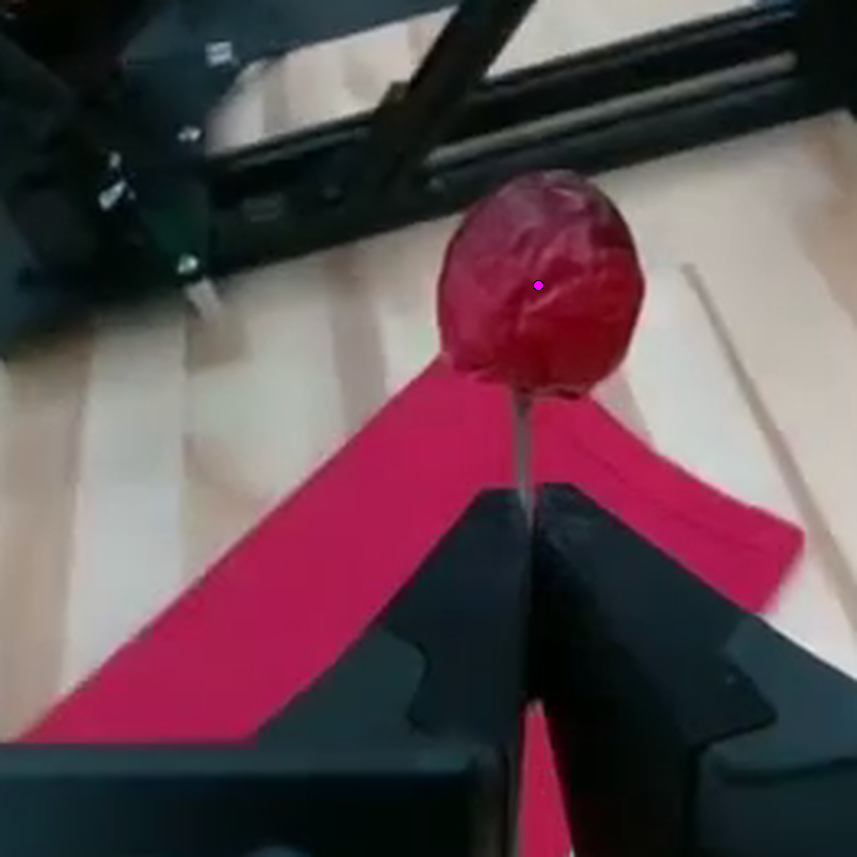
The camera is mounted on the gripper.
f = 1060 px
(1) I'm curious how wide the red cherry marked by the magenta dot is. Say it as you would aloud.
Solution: twenty millimetres
